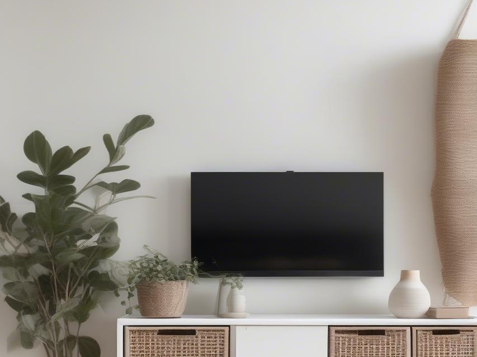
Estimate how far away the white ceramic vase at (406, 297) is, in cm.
325.8
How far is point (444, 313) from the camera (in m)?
3.234
